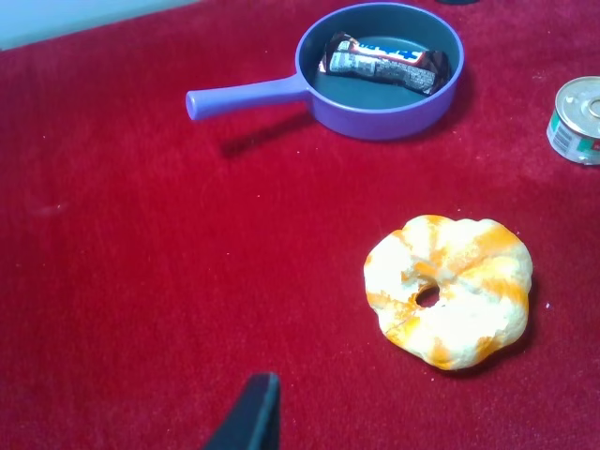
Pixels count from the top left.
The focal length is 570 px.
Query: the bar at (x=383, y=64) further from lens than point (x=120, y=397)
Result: Yes
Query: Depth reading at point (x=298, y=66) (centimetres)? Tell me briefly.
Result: Around 48.1 cm.
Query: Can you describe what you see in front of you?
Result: I see a red cloth-like surface with a purple toy-like pan that has a dark inside and holds a wrapped snack. A white and orange ring-shaped object with a lumpy outline lies nearer to me, and a small metal can is at the right edge. A dark, blurry tip, probably part of my gripper, shows at the bottom.
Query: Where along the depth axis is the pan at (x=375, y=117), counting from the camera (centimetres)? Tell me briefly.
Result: About 44.9 cm.
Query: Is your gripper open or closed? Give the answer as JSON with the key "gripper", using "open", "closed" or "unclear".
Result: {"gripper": "unclear"}
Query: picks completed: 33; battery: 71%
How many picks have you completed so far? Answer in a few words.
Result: 33 picks
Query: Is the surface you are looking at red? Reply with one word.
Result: Yes
